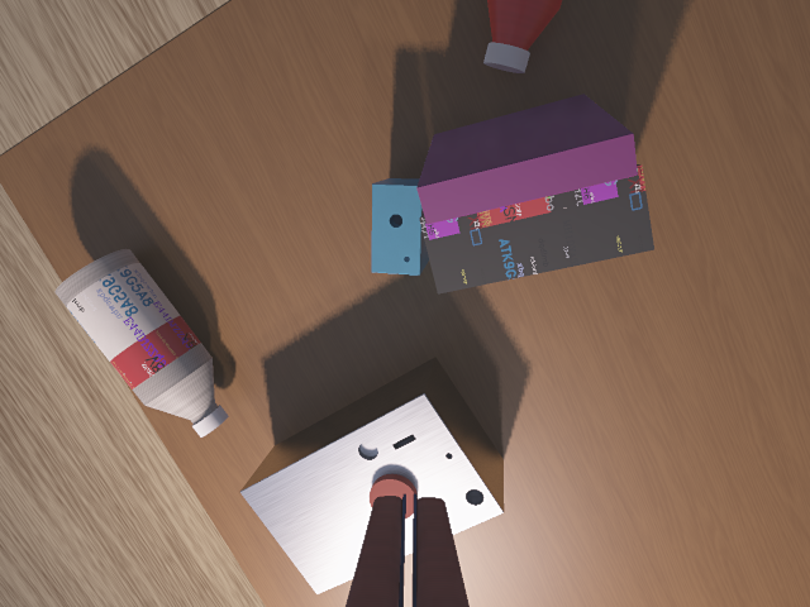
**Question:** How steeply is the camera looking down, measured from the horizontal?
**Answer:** 71 deg

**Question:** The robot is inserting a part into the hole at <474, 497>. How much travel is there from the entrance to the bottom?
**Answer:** 1 centimetre

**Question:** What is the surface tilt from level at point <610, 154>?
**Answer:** 12 deg

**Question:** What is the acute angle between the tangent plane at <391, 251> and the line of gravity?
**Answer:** 90 deg

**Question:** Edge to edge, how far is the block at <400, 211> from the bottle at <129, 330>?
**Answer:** 18 centimetres

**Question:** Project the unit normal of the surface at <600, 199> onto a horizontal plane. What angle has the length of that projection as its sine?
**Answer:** 0 deg

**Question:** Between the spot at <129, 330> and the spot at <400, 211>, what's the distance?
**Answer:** 25 centimetres

